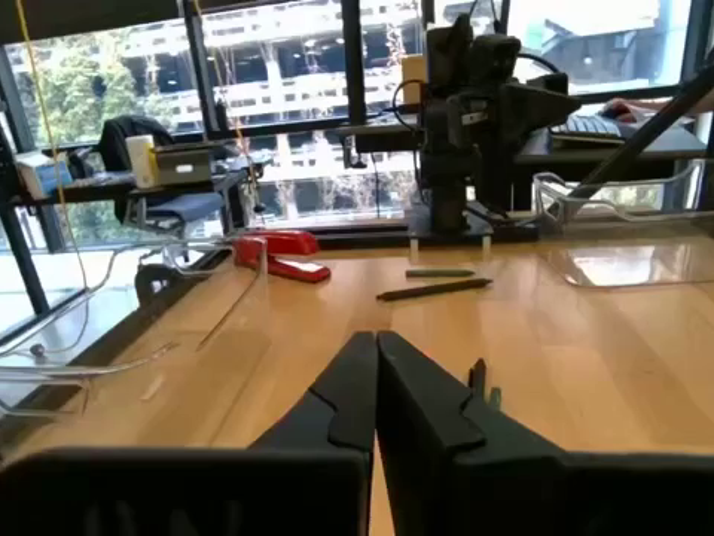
**Camera-to-point at (412, 235) range?
A. 162.8 cm B. 34.6 cm C. 15.9 cm D. 75.0 cm**
D

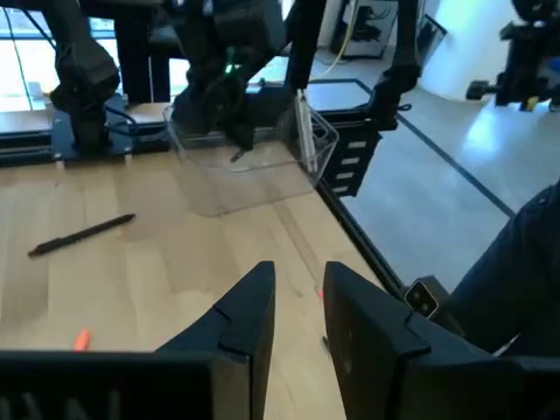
**Camera-to-point at (497, 123) range?
A. 463.1 cm B. 306.8 cm C. 134.7 cm D. 203.3 cm**
B

